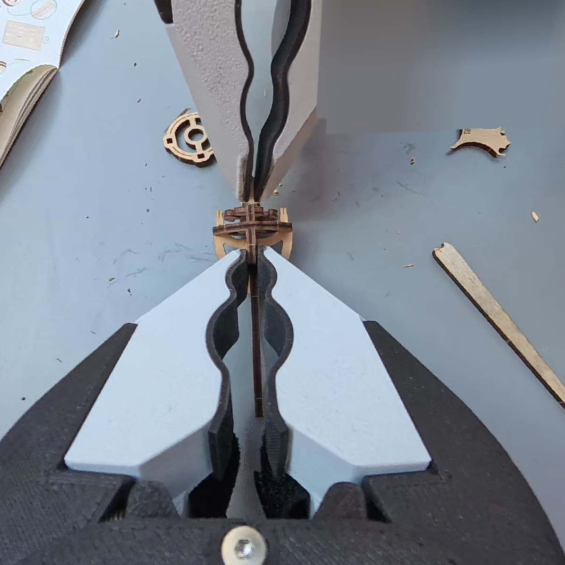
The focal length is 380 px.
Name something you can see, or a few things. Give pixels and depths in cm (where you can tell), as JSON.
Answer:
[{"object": "grey table", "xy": [57, 314], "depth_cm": 15.9}, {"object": "pointed wooden stick", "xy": [529, 357], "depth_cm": 15.3}, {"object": "small round wooden assembly", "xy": [251, 229], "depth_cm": 14.6}, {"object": "wood scrap", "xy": [482, 141]}]

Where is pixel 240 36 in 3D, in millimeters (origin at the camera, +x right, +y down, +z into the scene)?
(-13, -73, 113)

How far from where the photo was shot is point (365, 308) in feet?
0.532

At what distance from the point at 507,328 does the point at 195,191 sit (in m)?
0.145

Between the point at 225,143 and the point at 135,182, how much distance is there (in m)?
0.069

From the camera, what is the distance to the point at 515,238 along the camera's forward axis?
0.566ft

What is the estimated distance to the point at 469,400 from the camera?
5.96 inches

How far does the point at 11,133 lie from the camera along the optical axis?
0.181m

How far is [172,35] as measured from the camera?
0.361 ft

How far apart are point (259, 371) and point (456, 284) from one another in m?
0.090

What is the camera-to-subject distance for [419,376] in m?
0.083

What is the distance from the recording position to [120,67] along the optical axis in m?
0.200

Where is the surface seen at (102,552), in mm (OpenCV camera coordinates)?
(-24, 35, 48)

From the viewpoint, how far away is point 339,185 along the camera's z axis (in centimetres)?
18.0

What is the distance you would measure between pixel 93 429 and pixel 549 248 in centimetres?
18.5
